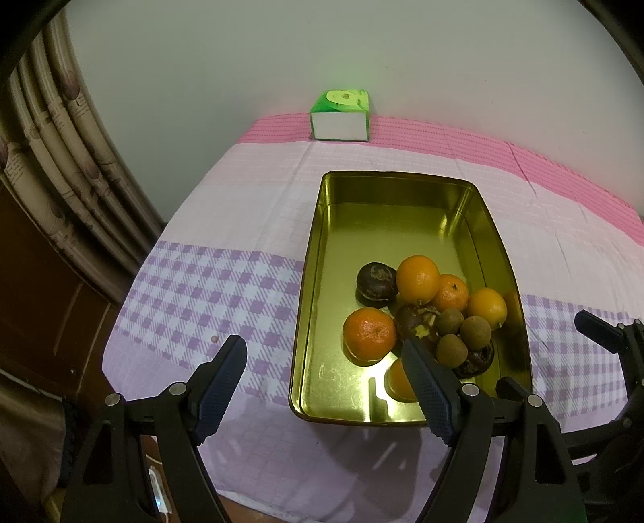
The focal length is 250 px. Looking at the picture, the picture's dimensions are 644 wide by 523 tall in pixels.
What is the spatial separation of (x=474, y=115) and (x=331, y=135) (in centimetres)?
31.2

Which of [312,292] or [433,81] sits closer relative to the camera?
[312,292]

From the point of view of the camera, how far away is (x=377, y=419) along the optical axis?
163mm

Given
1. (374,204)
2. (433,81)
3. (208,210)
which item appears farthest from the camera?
(433,81)

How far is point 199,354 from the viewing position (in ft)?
0.666

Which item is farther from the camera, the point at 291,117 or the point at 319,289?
the point at 291,117

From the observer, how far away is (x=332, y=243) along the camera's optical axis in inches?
10.05

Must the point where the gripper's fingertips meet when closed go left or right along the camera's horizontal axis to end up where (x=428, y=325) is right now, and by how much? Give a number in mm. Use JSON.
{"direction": "right", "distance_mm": 79}

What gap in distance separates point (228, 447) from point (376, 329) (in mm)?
157

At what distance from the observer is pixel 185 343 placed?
21.0cm

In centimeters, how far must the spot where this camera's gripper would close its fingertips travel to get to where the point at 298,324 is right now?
3.7

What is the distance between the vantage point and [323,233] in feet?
0.848

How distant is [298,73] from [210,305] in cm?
47.2

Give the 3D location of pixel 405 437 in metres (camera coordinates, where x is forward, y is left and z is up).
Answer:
(0.151, -0.063, -0.127)

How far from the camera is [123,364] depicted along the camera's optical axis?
0.644 feet

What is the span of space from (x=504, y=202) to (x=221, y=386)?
1.273ft

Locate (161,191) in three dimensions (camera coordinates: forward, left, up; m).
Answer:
(0.788, 0.634, 0.317)

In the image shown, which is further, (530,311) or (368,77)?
(368,77)

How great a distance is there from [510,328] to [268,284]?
8.92 inches

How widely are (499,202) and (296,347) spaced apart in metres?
0.330

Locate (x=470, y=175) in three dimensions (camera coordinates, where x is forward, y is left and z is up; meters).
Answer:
(0.312, -0.228, 0.150)

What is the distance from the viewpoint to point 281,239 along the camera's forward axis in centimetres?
26.6

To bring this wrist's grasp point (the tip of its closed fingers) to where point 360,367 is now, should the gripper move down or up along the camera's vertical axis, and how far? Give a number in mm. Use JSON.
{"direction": "down", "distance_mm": 42}

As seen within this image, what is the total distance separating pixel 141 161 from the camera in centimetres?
65.7

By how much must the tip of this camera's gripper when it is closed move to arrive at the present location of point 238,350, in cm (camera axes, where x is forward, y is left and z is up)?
(-3.1, 3.6, 0.1)

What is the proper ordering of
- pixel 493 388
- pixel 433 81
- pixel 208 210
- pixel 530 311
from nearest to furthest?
pixel 493 388 → pixel 530 311 → pixel 208 210 → pixel 433 81

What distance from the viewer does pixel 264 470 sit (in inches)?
5.70
